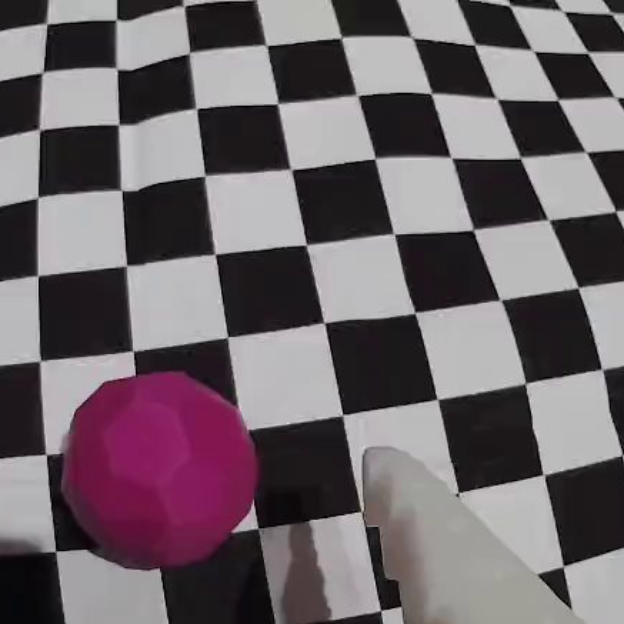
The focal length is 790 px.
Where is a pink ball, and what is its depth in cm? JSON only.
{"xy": [160, 467], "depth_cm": 11.6}
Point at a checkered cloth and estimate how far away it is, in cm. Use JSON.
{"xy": [401, 222], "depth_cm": 17.5}
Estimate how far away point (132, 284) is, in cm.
16.3
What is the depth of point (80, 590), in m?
0.136
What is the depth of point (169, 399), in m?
0.123
